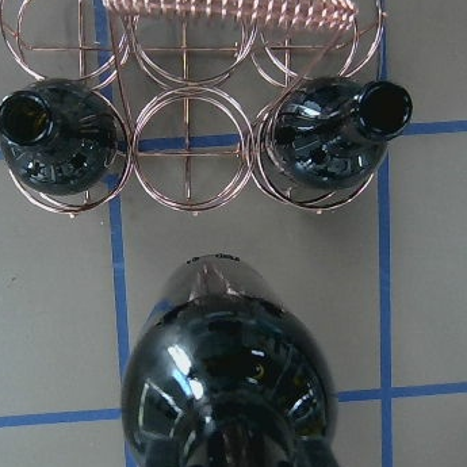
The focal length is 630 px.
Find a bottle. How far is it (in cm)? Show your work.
Position in the image: (68, 148)
Opposite edges: (7, 162), (111, 110)
Size in the image = sqrt((111 - 7)^2 + (162 - 110)^2) = 116 px
Real size ≈ 7.1 cm
Depth = focal length * real size / size in the image = 630 * 7.1 / 116 = 38.6 cm
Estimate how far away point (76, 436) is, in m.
0.569
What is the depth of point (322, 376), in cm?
20.7
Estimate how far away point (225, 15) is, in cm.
21.9
